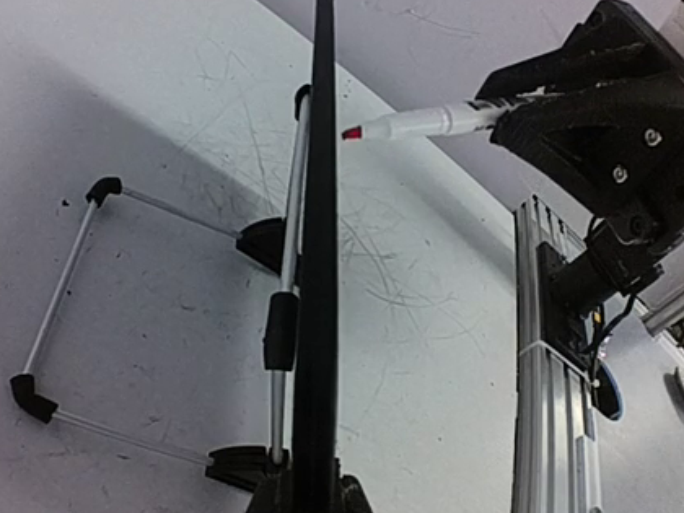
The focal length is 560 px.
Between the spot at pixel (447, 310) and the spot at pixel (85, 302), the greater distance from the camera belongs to the spot at pixel (447, 310).
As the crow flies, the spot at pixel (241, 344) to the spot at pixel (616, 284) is 441 mm.
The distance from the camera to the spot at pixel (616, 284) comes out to 570 mm.
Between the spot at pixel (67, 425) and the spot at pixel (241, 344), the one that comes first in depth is the spot at pixel (67, 425).
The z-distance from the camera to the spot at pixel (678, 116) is 172 mm.
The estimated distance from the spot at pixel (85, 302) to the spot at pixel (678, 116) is 288 mm.
